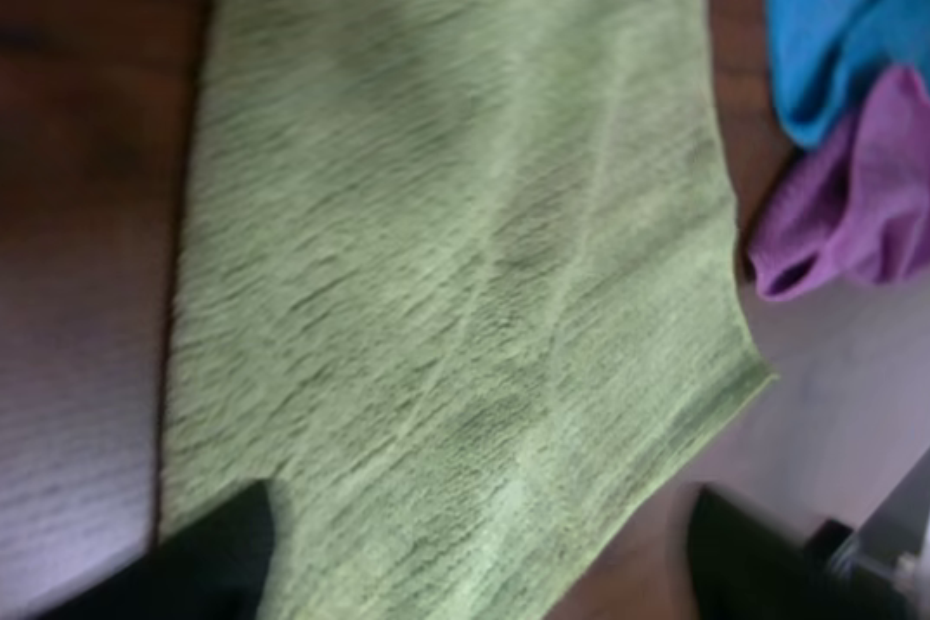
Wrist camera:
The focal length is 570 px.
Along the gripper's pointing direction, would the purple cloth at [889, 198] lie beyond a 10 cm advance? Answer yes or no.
yes

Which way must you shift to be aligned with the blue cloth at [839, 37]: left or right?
right

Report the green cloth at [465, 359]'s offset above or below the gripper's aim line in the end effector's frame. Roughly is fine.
4 cm down

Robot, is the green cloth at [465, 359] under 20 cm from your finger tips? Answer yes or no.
yes

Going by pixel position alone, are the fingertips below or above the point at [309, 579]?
above

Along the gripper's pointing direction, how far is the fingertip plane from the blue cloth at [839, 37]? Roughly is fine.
approx. 29 cm

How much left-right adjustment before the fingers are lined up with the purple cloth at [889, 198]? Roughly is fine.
25 cm right

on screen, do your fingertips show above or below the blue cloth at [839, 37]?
below

